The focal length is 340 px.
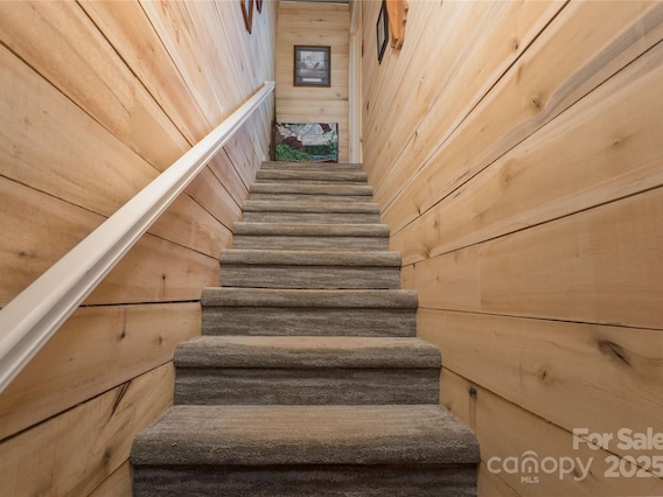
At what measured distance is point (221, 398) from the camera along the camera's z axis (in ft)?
3.64

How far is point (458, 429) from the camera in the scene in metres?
0.97

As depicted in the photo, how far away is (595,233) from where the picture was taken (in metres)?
0.60

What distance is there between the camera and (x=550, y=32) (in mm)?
722

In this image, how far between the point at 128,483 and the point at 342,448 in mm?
546

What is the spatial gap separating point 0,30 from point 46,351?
49 centimetres

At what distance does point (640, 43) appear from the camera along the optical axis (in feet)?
1.71

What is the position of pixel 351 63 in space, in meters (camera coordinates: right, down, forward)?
(0.27, -2.52, 4.68)

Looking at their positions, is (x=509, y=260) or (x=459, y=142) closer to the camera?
(x=509, y=260)

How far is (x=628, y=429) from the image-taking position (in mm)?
530

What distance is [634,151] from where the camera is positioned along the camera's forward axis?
1.73ft

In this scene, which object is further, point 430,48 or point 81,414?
point 430,48

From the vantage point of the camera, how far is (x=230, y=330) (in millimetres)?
1415

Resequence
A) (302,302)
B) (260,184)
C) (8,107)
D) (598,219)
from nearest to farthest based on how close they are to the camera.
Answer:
(8,107)
(598,219)
(302,302)
(260,184)

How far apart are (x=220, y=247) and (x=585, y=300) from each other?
4.86 feet

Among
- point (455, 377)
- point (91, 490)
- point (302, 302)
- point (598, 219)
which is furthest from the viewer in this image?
point (302, 302)

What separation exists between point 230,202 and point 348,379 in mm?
1246

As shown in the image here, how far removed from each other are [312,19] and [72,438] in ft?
18.6

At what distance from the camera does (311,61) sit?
4.91 m

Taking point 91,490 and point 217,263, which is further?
point 217,263

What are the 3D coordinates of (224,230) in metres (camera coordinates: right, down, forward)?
(-0.57, -0.10, 1.82)

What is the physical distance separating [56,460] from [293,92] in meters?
4.98

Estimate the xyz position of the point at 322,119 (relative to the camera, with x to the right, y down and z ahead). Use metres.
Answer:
(-0.13, -1.82, 4.85)
